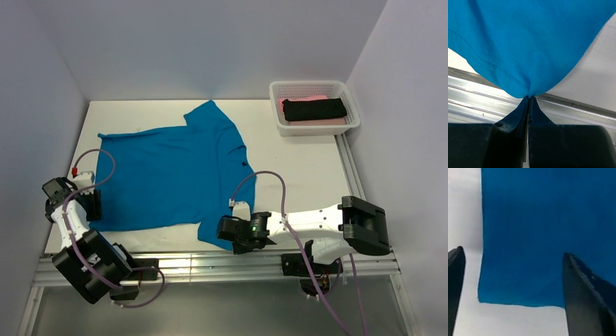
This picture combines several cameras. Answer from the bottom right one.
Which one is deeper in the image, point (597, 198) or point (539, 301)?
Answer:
point (539, 301)
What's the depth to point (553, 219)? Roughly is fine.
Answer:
~17 centimeters
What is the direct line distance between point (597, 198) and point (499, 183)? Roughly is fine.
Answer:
~6 centimeters
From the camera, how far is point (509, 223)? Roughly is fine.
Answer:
~18 centimeters
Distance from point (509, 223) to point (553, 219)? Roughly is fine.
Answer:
~3 centimeters
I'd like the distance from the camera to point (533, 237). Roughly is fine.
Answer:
~18 centimeters
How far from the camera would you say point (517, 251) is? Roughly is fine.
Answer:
~18 centimeters
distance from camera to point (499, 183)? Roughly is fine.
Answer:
~17 centimeters
